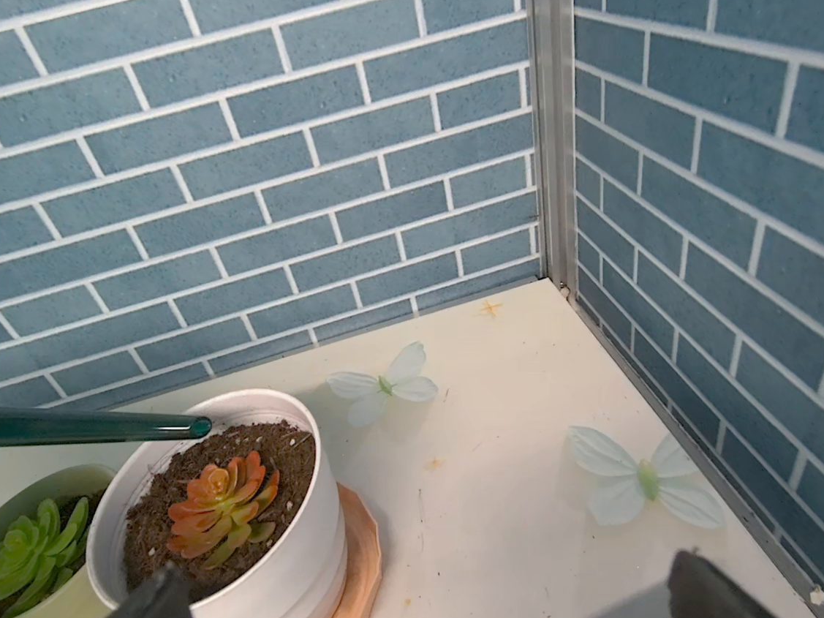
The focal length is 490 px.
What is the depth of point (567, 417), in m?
0.419
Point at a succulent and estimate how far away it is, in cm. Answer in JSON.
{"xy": [218, 510], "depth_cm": 27.9}
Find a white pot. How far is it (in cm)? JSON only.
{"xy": [262, 617], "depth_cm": 25.6}
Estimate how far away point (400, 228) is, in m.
0.543
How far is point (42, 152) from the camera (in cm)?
42.6
